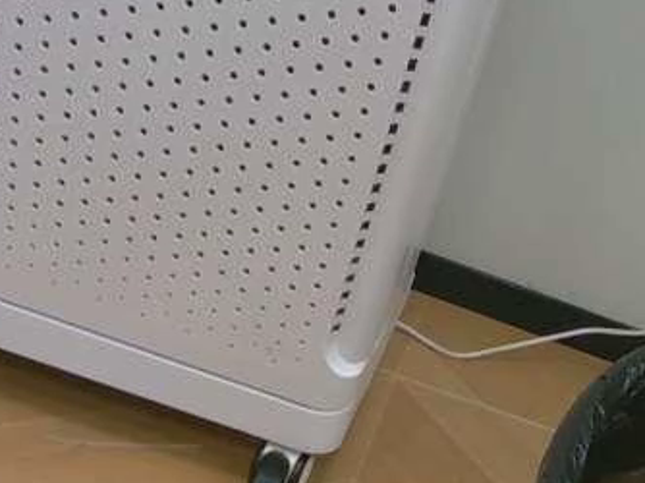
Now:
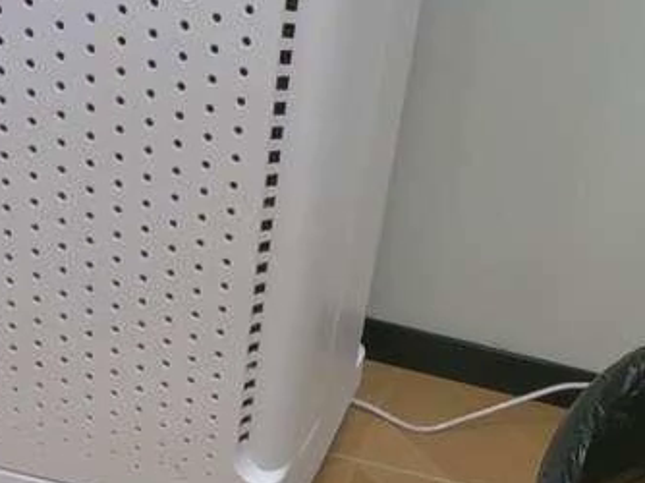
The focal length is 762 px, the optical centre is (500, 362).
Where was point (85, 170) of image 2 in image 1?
[231, 57]
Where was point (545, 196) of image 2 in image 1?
[596, 145]
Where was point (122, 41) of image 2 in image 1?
out of view
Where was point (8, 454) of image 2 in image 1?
[108, 322]
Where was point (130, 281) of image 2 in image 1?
[255, 167]
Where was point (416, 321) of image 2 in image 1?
[454, 254]
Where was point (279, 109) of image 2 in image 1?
[421, 20]
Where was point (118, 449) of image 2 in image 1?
[216, 326]
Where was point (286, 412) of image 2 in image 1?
[375, 309]
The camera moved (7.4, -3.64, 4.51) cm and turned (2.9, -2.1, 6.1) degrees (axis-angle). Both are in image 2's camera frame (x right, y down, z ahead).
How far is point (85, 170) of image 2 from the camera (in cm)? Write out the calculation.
Match in image 1: (231, 57)
Lens distortion: small
With the camera's turn undone = (231, 57) rotated by (-2.9, 2.1, -6.1) degrees = (239, 132)
Shift in x = 239 - 85 = 154 px
Pixels from centre = 239 - 500 = -261 px
Depth = (focal length * move right - pixels from centre * move ahead) / shift = (762 * 7.4 - (-261) * 4.51) / 154 = (5638.8 - (-1177.11)) / 154 = 6815.91 / 154 = 44.3 cm
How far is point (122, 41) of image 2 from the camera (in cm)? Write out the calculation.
Match in image 1: out of view, so can't triangulate
Depth by eye ≈ 41.3 cm
